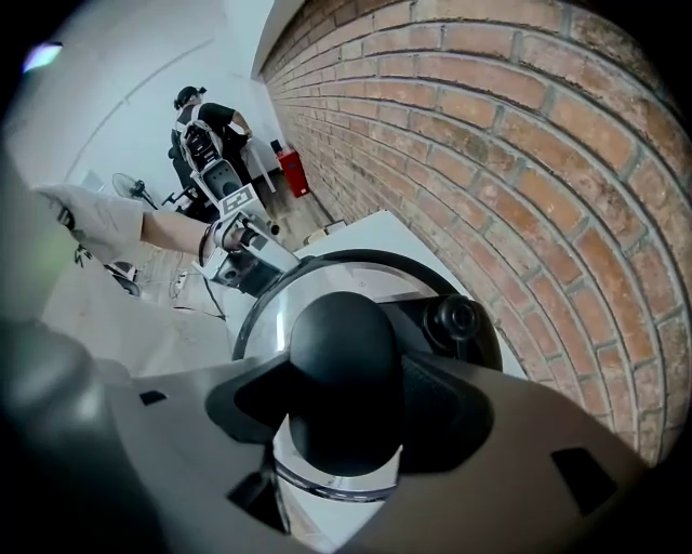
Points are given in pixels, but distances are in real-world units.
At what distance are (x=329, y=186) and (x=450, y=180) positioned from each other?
3.148ft

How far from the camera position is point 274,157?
197.6 centimetres

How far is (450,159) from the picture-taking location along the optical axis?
24.6 cm

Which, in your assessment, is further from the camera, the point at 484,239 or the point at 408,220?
the point at 408,220

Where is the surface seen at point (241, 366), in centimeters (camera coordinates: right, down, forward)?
(-5.5, 4.9, 7.0)

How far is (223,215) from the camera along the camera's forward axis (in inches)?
7.89

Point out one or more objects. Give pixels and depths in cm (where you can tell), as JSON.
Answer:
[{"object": "black knob", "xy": [343, 363], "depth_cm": 8.5}, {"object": "lid", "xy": [265, 325]}]

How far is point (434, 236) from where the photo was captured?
0.400 m

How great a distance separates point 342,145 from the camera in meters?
0.594

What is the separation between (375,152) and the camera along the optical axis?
43.6 centimetres

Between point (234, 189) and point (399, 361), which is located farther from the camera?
point (234, 189)

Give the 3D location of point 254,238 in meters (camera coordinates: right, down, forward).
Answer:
(-0.121, -0.044, 0.197)

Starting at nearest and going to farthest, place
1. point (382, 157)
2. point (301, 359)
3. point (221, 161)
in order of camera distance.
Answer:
point (301, 359), point (382, 157), point (221, 161)

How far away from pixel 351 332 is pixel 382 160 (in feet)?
1.694

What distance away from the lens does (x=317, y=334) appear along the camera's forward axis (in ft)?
0.309

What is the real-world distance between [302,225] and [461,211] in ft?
4.950

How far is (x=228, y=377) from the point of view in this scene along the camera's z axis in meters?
0.059

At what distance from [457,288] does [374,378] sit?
0.375 metres
